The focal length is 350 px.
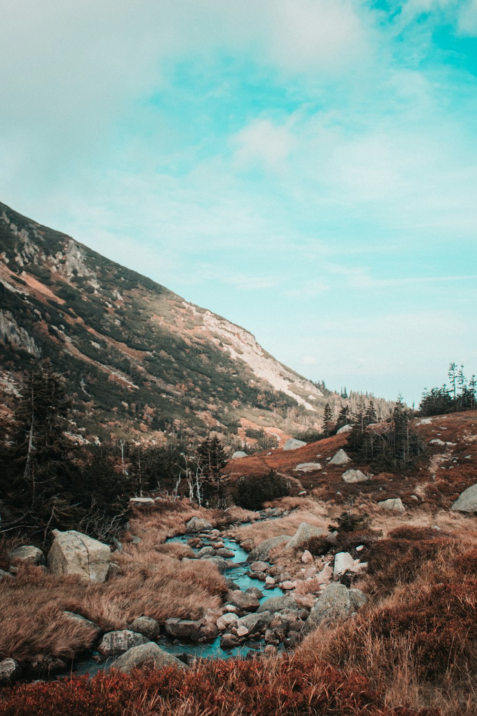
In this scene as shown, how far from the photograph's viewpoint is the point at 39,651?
24.9 ft

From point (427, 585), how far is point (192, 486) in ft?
117

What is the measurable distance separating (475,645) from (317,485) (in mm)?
39978

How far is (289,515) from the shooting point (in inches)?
1195

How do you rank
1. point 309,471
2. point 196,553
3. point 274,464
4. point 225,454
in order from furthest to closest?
point 274,464
point 309,471
point 225,454
point 196,553

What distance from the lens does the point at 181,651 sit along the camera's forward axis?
30.1ft

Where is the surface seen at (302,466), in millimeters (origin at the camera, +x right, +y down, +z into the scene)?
(9928, 16719, 54625)

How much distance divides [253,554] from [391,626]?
52.7 feet

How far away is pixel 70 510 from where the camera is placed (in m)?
15.6

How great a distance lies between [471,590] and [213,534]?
22.9 meters

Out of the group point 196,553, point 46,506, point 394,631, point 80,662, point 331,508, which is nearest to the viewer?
point 394,631

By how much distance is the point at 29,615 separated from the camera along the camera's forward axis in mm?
8297

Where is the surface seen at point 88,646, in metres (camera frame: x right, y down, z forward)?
(-3.63, 6.96, 8.52)

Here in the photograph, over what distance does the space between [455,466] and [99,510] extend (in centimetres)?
3781

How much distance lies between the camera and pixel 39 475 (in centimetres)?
1457

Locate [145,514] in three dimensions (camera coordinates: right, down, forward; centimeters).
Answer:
(-790, 1324, 2992)

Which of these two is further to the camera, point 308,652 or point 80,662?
point 80,662

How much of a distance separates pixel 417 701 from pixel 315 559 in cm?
1420

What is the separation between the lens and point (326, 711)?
4.07m

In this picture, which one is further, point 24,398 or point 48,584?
point 24,398

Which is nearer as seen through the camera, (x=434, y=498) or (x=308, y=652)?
(x=308, y=652)

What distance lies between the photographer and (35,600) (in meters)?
9.24

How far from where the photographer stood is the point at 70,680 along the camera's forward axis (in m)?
5.03
